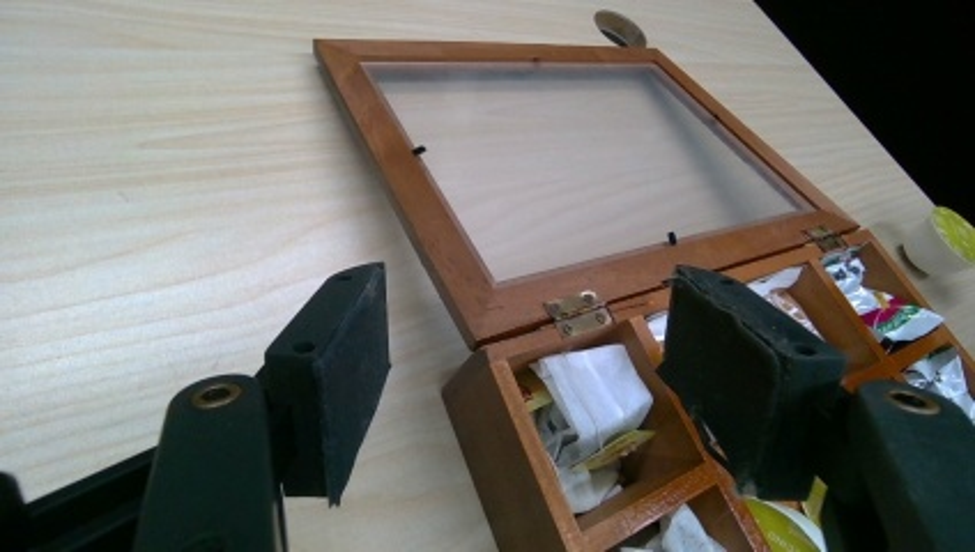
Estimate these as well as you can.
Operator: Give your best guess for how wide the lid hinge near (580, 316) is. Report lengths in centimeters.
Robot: 1.4 centimeters
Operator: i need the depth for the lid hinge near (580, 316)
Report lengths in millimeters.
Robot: 184 millimeters
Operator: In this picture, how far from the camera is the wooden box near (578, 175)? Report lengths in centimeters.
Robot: 30.0 centimeters
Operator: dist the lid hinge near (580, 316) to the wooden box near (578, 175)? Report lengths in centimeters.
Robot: 13.9 centimeters
